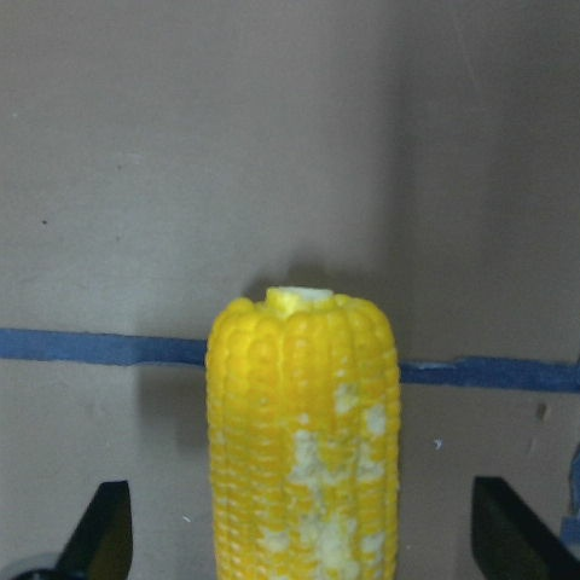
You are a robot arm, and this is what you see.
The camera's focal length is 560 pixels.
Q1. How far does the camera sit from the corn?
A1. approx. 12.8 cm

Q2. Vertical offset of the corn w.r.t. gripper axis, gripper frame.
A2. up by 2.8 cm

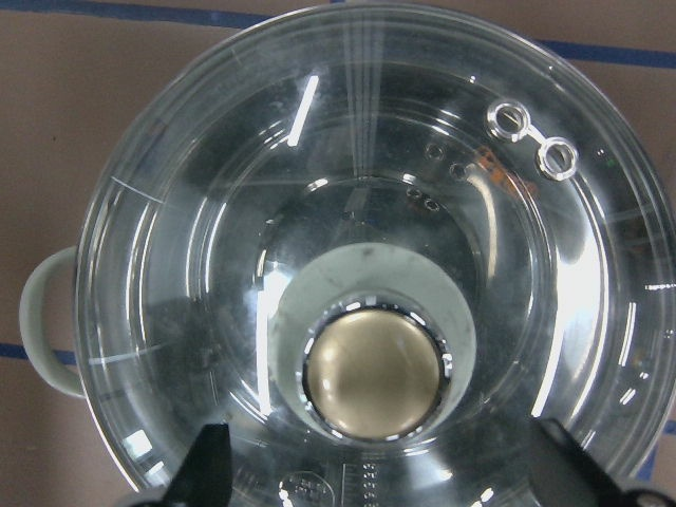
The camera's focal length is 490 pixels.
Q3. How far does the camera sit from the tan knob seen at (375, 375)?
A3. approx. 13.7 cm

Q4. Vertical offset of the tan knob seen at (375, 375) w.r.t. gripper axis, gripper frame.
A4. up by 2.6 cm

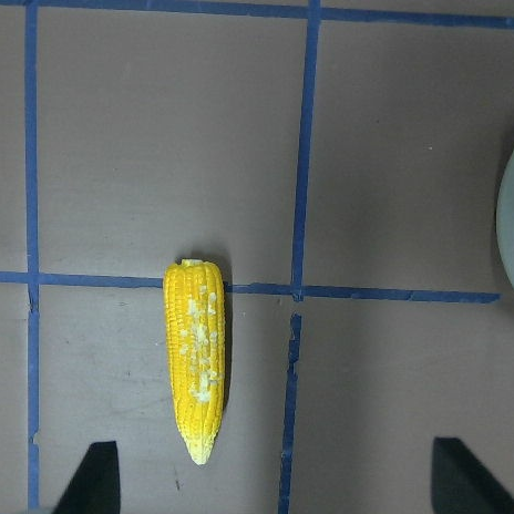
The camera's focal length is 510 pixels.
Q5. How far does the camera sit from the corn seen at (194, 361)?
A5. approx. 42.5 cm

